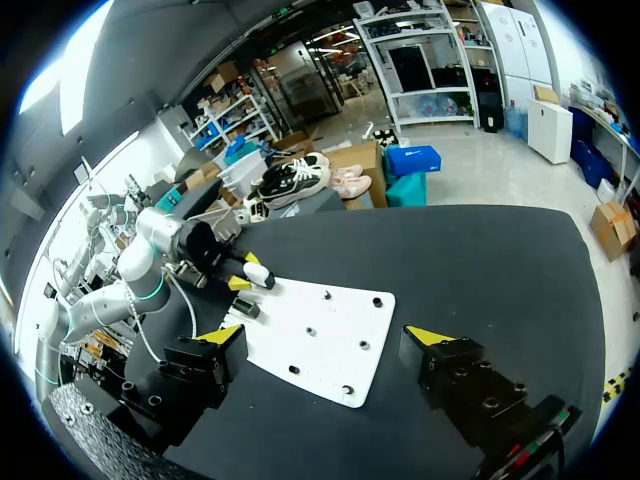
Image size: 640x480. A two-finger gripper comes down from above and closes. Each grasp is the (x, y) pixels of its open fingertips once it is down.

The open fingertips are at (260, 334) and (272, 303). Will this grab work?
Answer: No

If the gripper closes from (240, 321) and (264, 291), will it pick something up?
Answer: No

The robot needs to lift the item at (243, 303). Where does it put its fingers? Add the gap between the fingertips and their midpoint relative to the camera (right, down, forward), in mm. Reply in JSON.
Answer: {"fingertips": [[244, 320], [255, 300]], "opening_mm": 44, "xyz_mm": [-132, 106, 349]}

